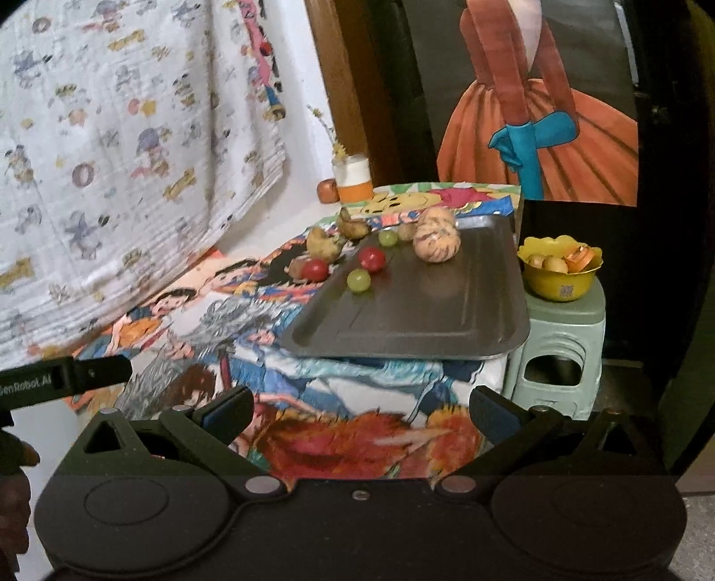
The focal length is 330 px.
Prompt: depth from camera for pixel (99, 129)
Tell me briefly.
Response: 12.3 inches.

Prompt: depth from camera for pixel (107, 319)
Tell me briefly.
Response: 15.3 inches.

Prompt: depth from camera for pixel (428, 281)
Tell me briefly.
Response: 13.5 inches.

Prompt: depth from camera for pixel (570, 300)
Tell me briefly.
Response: 26.0 inches.

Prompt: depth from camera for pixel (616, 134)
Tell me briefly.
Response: 23.2 inches.

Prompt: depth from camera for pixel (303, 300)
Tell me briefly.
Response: 14.4 inches.

